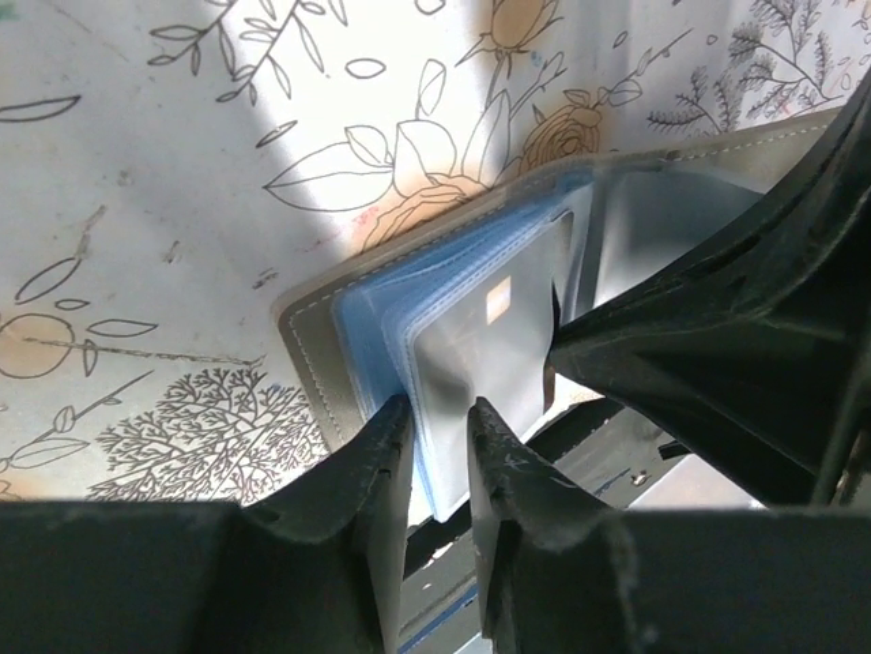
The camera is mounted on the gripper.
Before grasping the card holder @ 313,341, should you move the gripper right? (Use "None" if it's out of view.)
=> no
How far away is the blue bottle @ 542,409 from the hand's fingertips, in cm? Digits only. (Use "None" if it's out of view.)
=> None
